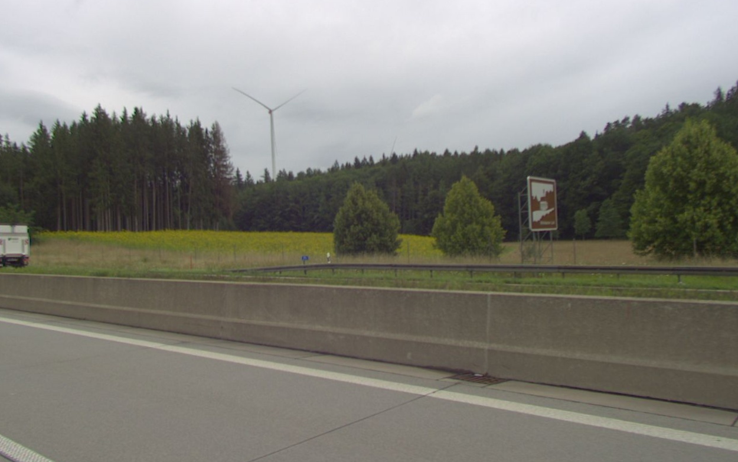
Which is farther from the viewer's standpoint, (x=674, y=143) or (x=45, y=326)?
(x=674, y=143)

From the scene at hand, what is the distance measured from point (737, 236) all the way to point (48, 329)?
101 feet

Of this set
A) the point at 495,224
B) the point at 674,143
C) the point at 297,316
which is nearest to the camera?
the point at 297,316

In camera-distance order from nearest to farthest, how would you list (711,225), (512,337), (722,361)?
(722,361) → (512,337) → (711,225)

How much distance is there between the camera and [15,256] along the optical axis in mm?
44128

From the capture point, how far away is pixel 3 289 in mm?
15872

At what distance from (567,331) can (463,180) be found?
3451 centimetres

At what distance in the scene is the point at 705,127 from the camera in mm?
31778

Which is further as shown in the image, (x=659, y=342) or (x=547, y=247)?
(x=547, y=247)

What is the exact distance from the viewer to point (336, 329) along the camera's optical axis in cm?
864

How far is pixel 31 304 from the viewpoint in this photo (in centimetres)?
1462

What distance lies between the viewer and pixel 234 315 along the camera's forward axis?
10028 mm

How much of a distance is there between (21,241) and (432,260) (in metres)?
33.5

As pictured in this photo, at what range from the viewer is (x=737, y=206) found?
30382mm

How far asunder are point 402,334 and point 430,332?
423mm

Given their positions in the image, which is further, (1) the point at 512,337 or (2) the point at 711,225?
(2) the point at 711,225

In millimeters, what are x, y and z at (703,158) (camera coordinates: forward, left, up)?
(30863, -16061, 3372)

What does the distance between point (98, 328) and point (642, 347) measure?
9.55m

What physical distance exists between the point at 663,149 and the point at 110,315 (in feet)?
97.7

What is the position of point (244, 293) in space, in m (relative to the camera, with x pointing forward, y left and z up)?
(9.96, 2.15, -1.06)

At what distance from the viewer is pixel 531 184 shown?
27.7 meters

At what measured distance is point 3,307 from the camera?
15685 mm

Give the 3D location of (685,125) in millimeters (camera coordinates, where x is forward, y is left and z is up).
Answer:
(32496, -16018, 5228)
